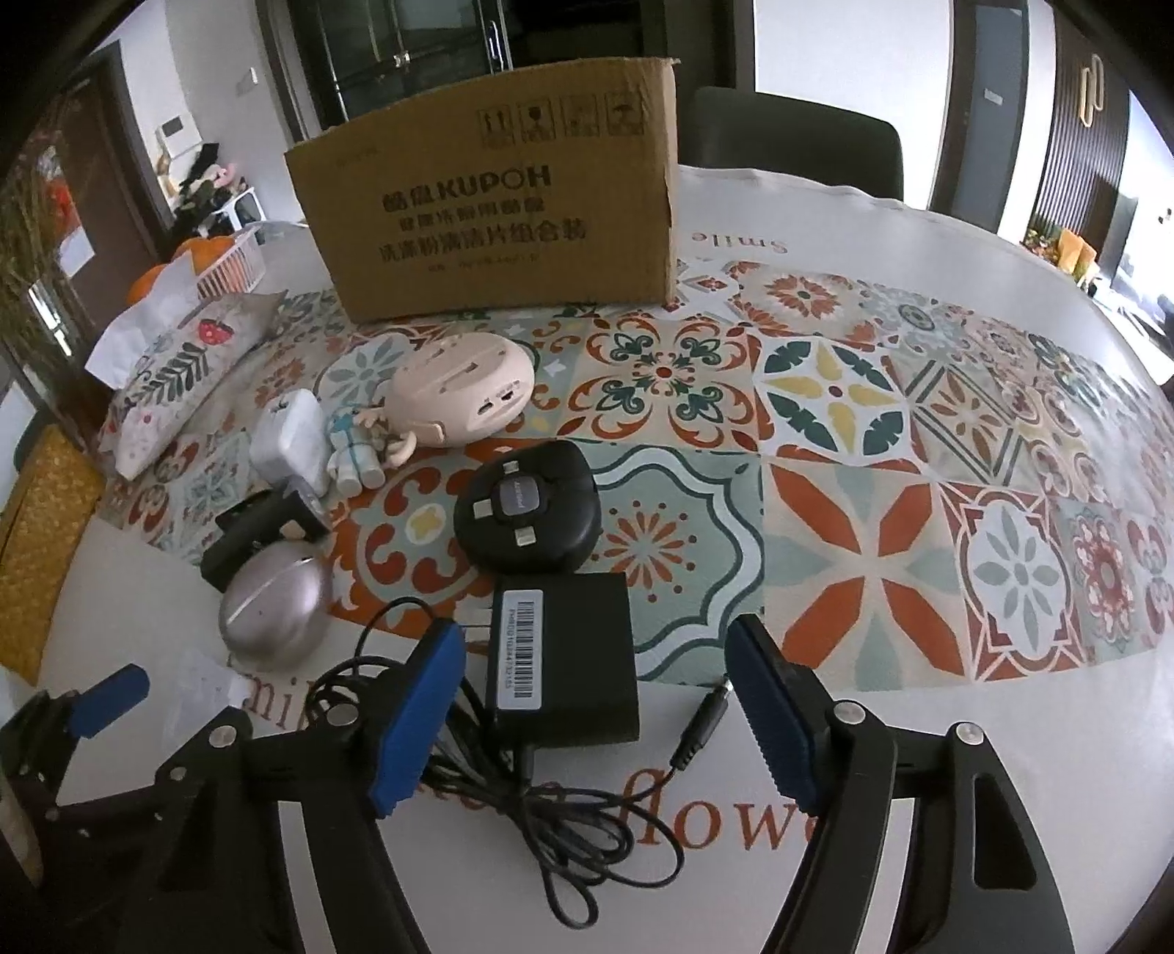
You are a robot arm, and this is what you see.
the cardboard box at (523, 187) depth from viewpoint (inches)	8
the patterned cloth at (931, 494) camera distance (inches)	7
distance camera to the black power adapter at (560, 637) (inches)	5
